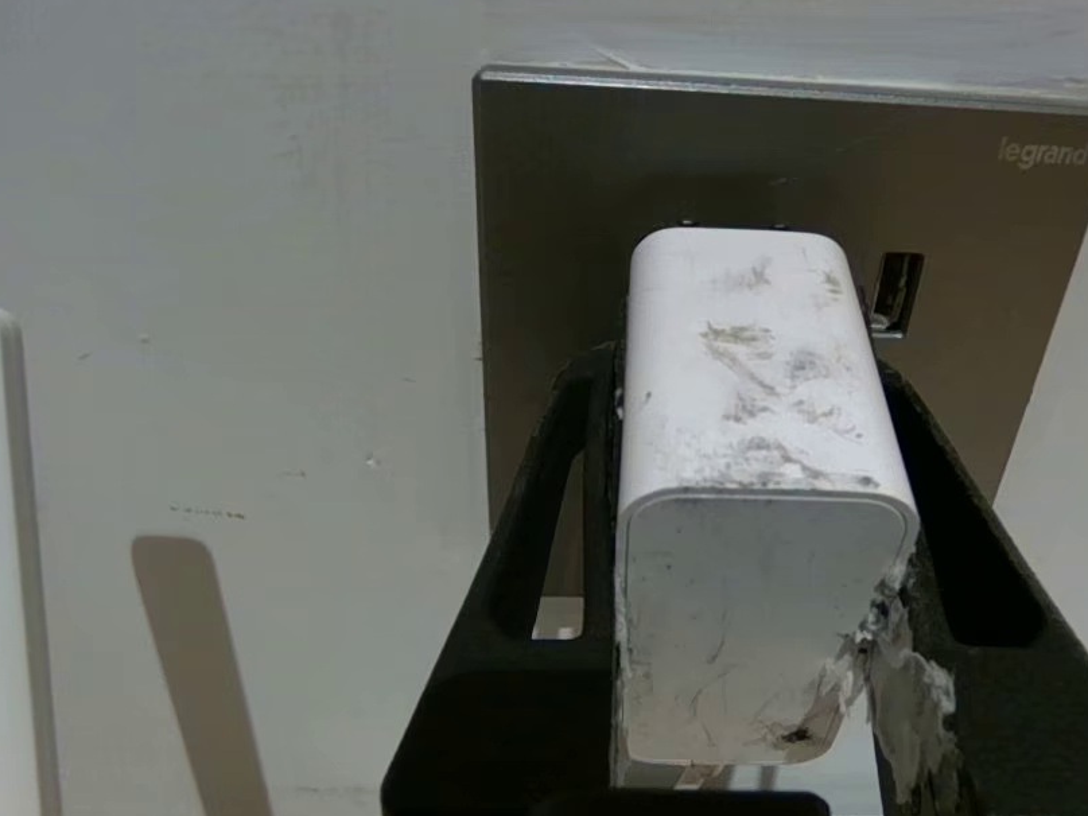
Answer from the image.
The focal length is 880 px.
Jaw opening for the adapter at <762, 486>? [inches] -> about 1.2 in
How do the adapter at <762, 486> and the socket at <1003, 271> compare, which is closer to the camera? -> the adapter
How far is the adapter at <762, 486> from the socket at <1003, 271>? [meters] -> about 0.067 m
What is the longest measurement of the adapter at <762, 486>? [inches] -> about 2.8 in
